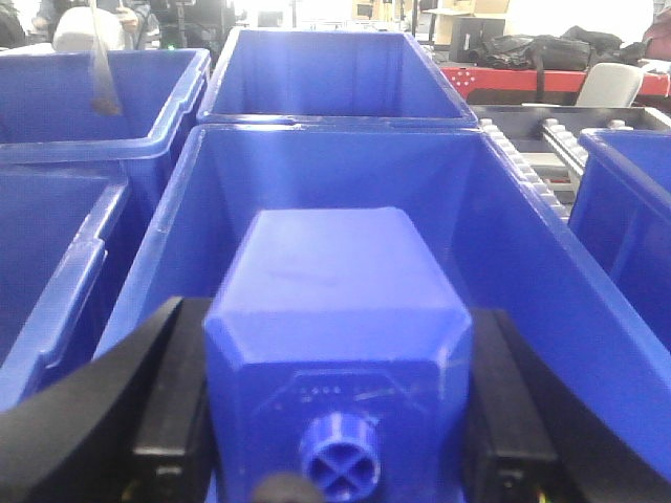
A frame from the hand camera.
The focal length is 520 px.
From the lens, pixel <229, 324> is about 78 mm away.
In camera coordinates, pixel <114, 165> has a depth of 497 mm.
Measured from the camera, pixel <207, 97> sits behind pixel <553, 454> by 578 mm.
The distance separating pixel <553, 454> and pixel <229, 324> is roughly 49 mm.
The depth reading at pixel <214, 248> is 581 mm.
